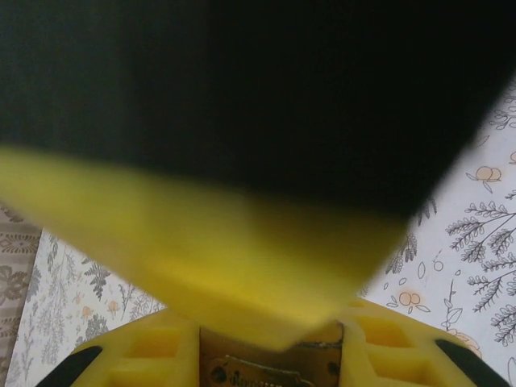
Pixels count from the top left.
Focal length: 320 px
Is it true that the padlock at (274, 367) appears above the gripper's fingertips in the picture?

no

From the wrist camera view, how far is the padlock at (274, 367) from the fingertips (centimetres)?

3

